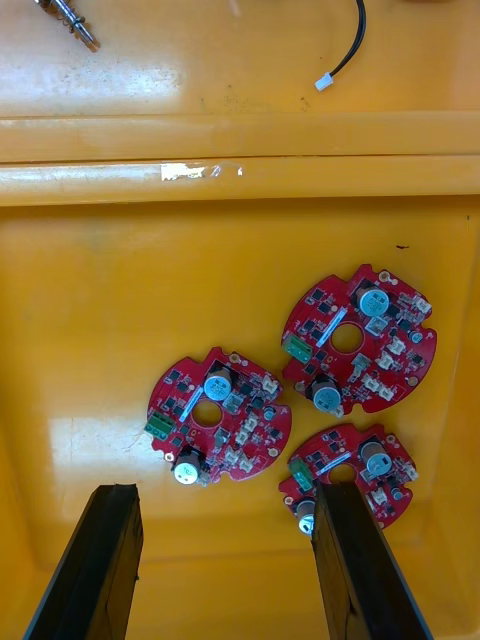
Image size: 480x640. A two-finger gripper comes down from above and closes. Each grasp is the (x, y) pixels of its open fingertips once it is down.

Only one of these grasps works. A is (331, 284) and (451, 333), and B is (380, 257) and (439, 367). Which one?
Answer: A

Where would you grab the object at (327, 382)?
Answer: [[279, 322], [346, 423]]

